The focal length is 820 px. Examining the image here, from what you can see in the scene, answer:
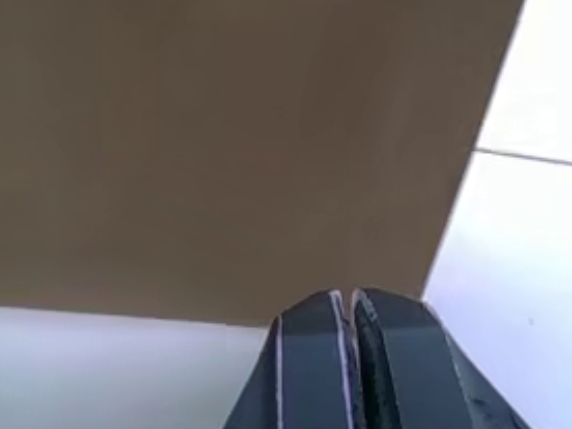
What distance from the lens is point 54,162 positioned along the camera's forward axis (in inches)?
8.50

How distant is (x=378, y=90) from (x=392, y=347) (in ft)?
0.397

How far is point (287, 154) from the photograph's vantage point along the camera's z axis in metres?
0.202

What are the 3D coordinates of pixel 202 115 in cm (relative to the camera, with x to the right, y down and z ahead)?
(-2.0, -2.4, 20.0)

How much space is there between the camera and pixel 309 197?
20.9cm

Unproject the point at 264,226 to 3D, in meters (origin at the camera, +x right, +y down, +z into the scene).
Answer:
(-0.005, 0.004, 0.217)

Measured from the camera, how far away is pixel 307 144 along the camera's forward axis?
0.200 m

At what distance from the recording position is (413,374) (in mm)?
73

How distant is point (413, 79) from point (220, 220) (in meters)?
0.064

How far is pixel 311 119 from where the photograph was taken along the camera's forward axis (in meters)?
0.196

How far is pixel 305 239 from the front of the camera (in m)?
0.217

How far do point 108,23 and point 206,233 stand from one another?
0.061 meters

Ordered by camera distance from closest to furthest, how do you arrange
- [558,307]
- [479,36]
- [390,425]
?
[390,425]
[479,36]
[558,307]

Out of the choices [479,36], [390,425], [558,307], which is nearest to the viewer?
[390,425]

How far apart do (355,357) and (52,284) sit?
7.87 inches

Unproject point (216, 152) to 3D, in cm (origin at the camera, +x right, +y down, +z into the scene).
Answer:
(-1.7, -1.5, 20.6)

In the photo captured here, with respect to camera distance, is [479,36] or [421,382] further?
[479,36]

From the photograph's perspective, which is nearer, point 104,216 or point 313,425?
point 313,425

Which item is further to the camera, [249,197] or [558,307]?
[558,307]

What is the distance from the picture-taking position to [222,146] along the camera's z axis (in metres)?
0.204

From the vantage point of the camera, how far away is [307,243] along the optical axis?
21.8 cm

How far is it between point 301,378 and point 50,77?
149mm
